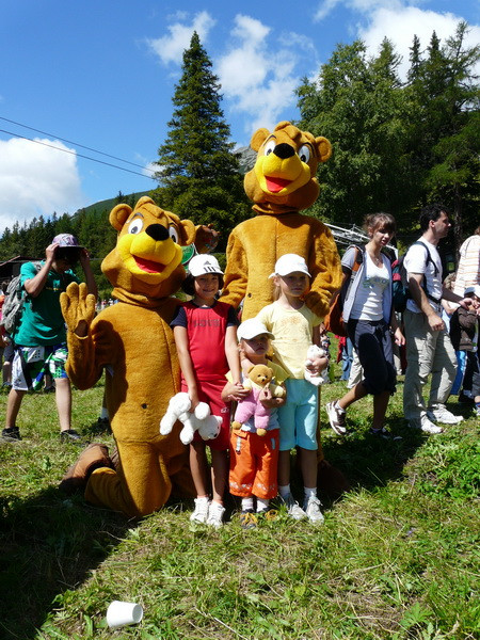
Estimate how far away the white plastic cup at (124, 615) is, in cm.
232.6
